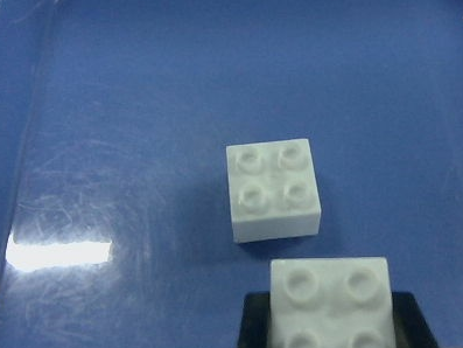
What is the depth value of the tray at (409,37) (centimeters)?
26.7 centimetres
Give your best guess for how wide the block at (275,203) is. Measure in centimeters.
3.1 centimetres
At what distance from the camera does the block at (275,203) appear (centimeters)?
19.1 centimetres
